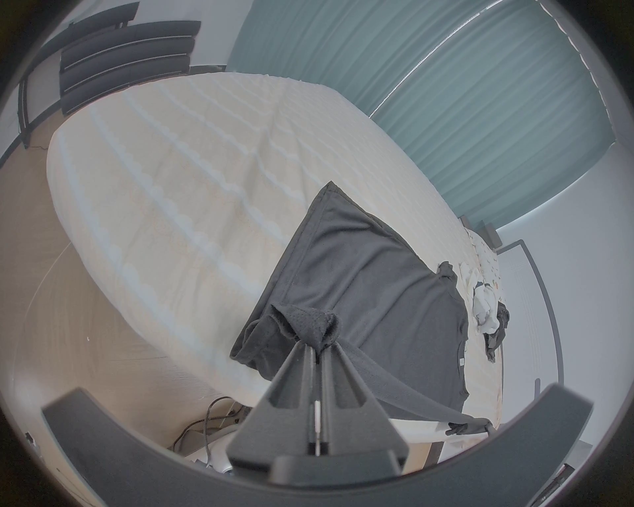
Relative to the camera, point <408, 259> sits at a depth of 0.36 m.
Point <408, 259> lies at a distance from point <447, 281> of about 0.22 m.
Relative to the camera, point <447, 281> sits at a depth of 0.44 m.
